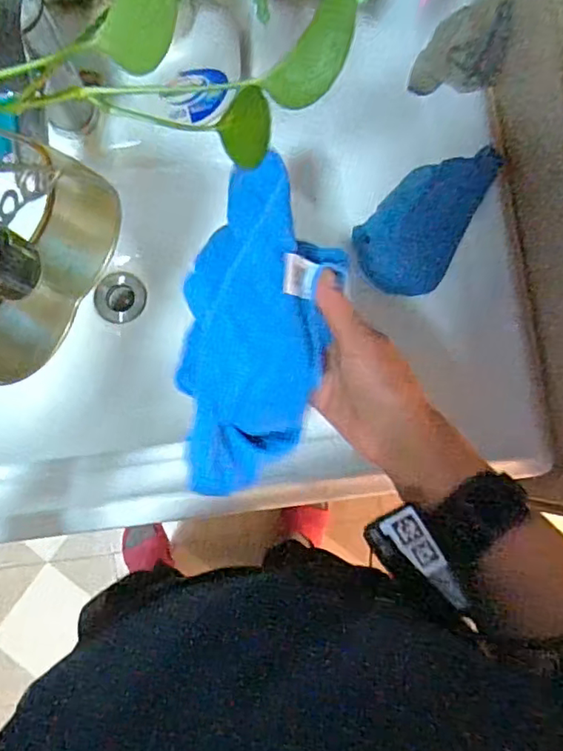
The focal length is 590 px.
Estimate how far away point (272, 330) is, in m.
0.395
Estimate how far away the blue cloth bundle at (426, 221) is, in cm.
54.3
